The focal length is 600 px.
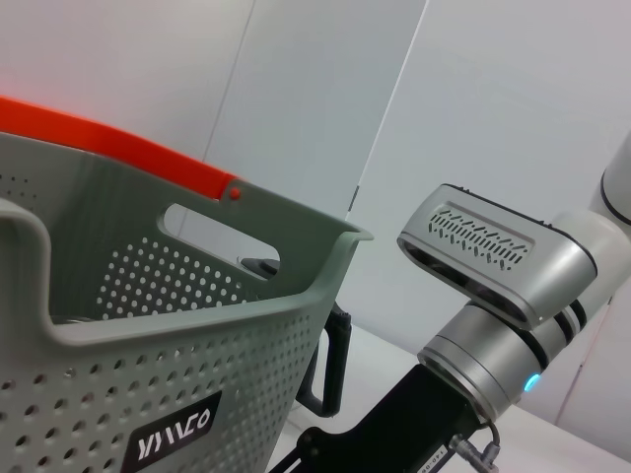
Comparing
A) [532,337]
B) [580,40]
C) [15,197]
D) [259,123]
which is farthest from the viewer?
[580,40]

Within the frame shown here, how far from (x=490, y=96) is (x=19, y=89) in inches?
26.27

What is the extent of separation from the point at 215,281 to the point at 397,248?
0.535m

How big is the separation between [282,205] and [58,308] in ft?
0.659

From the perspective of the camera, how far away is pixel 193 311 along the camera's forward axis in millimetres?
224

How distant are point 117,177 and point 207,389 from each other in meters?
0.271

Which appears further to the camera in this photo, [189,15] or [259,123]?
[259,123]

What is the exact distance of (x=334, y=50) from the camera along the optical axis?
0.771 meters

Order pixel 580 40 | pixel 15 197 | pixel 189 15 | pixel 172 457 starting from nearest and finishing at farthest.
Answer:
pixel 172 457, pixel 15 197, pixel 189 15, pixel 580 40

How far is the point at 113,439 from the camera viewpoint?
215mm

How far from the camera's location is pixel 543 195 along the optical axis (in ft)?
2.816

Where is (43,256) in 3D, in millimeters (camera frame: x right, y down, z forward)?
(-65, 4, 149)

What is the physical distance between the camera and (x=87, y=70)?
461mm

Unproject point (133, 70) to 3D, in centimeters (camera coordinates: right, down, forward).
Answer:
(-14.5, -14.0, 49.8)

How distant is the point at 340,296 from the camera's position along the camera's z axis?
0.995 metres

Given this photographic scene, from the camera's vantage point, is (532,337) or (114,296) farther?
(114,296)

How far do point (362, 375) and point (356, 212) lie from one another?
31.9 centimetres

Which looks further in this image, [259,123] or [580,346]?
[580,346]

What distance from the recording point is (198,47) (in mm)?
555

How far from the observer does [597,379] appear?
83.4cm

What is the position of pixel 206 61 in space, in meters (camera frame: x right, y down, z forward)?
(-0.097, -0.169, 0.570)

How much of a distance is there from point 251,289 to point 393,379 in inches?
15.07

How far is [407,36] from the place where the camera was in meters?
0.938
